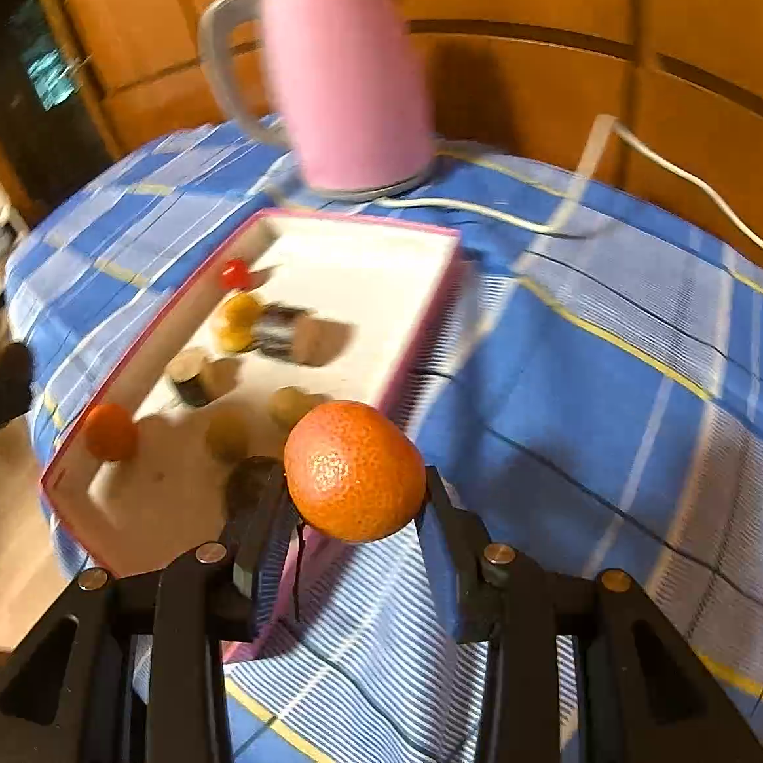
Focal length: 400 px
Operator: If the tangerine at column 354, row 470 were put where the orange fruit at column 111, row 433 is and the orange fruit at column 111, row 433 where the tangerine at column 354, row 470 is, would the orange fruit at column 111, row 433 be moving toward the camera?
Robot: Yes.
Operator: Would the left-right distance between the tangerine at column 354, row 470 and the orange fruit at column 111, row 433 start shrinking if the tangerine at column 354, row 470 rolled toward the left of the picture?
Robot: Yes.
